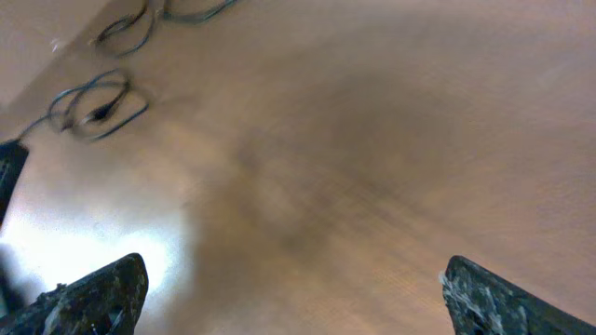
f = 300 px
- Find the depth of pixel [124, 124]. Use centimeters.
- Approximately 50.6 centimeters.
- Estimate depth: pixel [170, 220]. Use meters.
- Approximately 0.375 meters.
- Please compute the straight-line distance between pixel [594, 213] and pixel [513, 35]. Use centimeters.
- Approximately 19.6 centimeters.
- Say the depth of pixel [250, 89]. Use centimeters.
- Approximately 42.7 centimeters.
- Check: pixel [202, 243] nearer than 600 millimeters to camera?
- Yes.
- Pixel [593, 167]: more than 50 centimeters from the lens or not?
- No.
